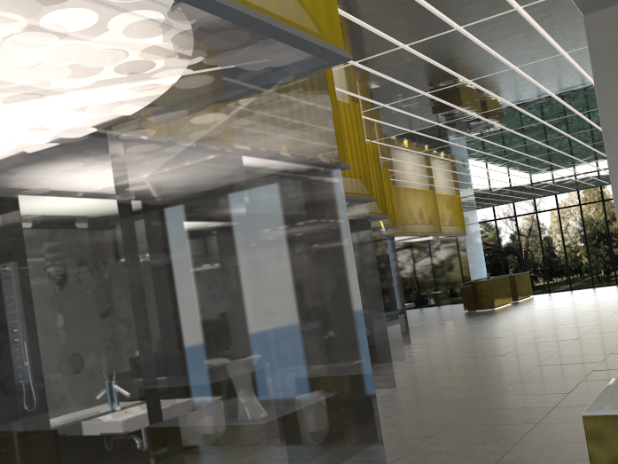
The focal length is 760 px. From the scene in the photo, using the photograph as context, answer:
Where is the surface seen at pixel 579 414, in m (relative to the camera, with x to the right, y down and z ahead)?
(3.66, 2.55, 11.17)

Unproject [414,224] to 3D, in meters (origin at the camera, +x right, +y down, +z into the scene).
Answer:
(4.21, -0.24, 32.67)

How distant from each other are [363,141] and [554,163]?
748 inches

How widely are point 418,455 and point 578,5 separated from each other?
20.1 feet

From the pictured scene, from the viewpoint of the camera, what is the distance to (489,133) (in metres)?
22.9

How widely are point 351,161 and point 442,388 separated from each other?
4.75 m

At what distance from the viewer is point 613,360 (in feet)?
53.2

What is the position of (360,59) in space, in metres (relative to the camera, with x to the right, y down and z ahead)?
(0.80, -2.84, 13.18)

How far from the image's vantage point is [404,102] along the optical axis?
669 inches

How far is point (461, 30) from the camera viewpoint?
505 inches

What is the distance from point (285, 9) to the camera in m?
5.05

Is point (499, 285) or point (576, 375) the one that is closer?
point (576, 375)

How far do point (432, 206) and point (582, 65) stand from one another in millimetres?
18638

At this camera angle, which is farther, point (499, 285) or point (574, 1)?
point (499, 285)

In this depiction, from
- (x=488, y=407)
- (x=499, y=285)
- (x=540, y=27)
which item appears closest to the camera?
(x=488, y=407)

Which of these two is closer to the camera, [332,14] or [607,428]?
[607,428]

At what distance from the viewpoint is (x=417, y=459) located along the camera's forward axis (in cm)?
948

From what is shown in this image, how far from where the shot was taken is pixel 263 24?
4.71 metres

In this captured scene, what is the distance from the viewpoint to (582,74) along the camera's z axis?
17.6 meters

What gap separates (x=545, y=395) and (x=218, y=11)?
1045cm

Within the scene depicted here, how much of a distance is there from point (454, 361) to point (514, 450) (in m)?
10.0

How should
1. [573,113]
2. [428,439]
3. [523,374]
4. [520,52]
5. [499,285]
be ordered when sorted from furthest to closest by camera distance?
[499,285]
[573,113]
[523,374]
[520,52]
[428,439]

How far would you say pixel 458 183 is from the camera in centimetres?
3454
